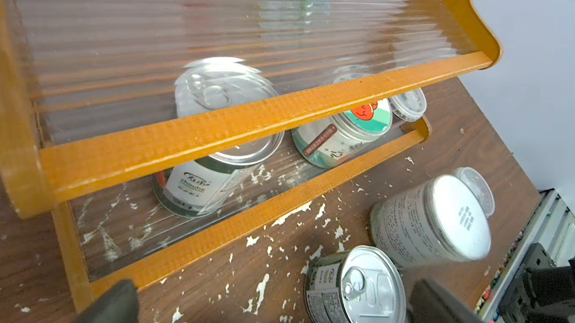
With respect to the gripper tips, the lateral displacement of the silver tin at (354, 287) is 7.3 centimeters to the right.
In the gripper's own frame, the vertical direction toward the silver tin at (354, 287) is down.
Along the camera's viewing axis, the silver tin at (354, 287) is 25.4 centimeters out.
